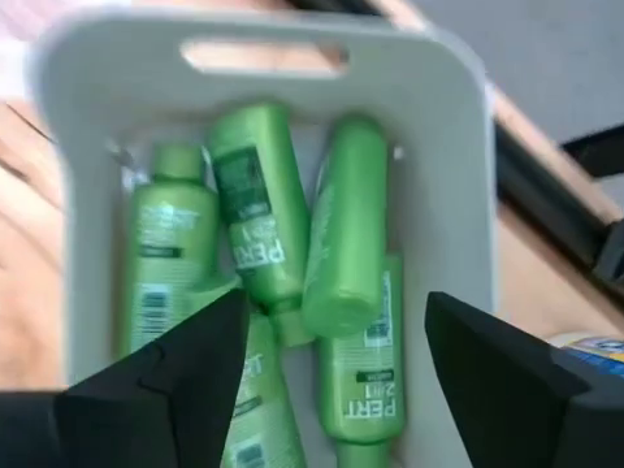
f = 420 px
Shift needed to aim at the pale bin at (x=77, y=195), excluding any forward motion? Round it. Approximately 3 inches to the left and 1 inch up.
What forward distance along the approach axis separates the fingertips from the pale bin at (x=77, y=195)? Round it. Close to 2 inches.
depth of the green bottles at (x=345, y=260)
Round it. I'd estimate 6 inches.
